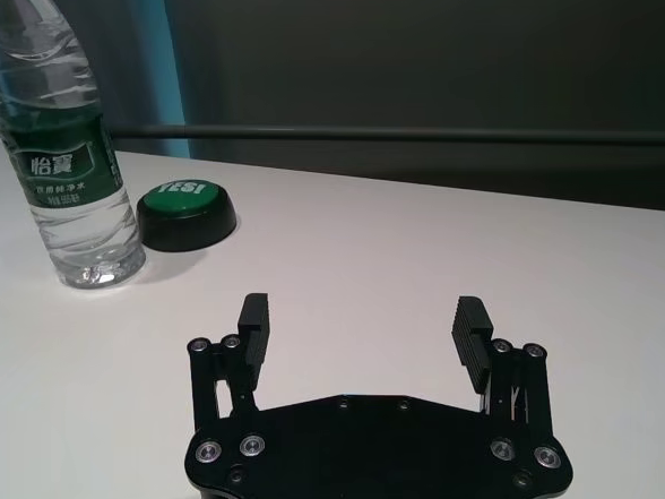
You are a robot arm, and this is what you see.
> What distance separates the button at [189, 212] from the camera? Reply in plain English.
It's roughly 35.0 cm from the lens.
> What distance separates the bottle at [58, 147] from the camera? Reply in plain English.
It's roughly 26.0 cm from the lens.
> What distance separates the surface at [641, 463] from the camera? Reply in plain English.
It's roughly 20.3 cm from the lens.
> What distance separates the surface at [541, 373] from the camera? Reply in plain English.
It's roughly 13.1 cm from the lens.
> What distance separates the surface at [457, 429] from the camera? Reply in plain English.
It's roughly 10.4 cm from the lens.
> What distance separates the surface at [414, 488] from the camera? Reply in plain English.
It's roughly 9.2 cm from the lens.
